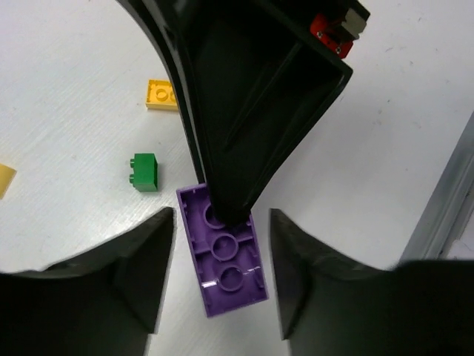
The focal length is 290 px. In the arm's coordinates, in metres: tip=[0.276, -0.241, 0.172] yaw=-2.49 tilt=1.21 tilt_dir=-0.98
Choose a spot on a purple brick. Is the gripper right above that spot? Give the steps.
Purple brick: at (226, 254)
Going straight down, the gripper lands at: (220, 213)
Offset right in the image ≈ 0.003 m
Offset up in the image ≈ -0.020 m
Image right, in the arm's axes = (cos(yaw), sin(yaw)) = (cos(-2.49), sin(-2.49)) = (-0.795, -0.606)
Image up, in the arm's axes = (-sin(yaw), cos(yaw)) = (0.606, -0.795)
Move = offset right · image right + offset up · image up = 0.003 · (-0.795, -0.606) + (-0.020) · (0.606, -0.795) = (-0.015, 0.014) m
New position = tip + move = (0.276, -0.241) + (-0.015, 0.014) = (0.261, -0.227) m
Length of the move = √((-0.015)² + 0.014²) = 0.021 m
Lined up (within 0.02 m)? 0.021 ≥ 0.02, so no
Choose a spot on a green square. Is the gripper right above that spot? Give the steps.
Green square: at (144, 178)
Going straight down, the gripper lands at: (220, 213)
Offset right in the image ≈ -0.062 m
Offset up in the image ≈ 0.059 m
Image right, in the arm's axes = (cos(yaw), sin(yaw)) = (cos(-2.49), sin(-2.49)) = (-0.795, -0.606)
Image up, in the arm's axes = (-sin(yaw), cos(yaw)) = (0.606, -0.795)
Move = offset right · image right + offset up · image up = -0.062 · (-0.795, -0.606) + 0.059 · (0.606, -0.795) = (0.085, -0.009) m
New position = tip + move = (0.276, -0.241) + (0.085, -0.009) = (0.361, -0.250) m
Length of the move = √(0.085² + (-0.009)²) = 0.085 m
Lined up (within 0.02 m)? 0.085 ≥ 0.02, so no
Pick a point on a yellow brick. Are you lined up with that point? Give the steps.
Yellow brick: at (160, 94)
Going straight down, the gripper lands at: (220, 213)
Offset right in the image ≈ -0.058 m
Offset up in the image ≈ 0.166 m
Image right, in the arm's axes = (cos(yaw), sin(yaw)) = (cos(-2.49), sin(-2.49)) = (-0.795, -0.606)
Image up, in the arm's axes = (-sin(yaw), cos(yaw)) = (0.606, -0.795)
Move = offset right · image right + offset up · image up = -0.058 · (-0.795, -0.606) + 0.166 · (0.606, -0.795) = (0.147, -0.097) m
New position = tip + move = (0.276, -0.241) + (0.147, -0.097) = (0.423, -0.338) m
Length of the move = √(0.147² + (-0.097)²) = 0.176 m
Lined up (within 0.02 m)? 0.176 ≥ 0.02, so no
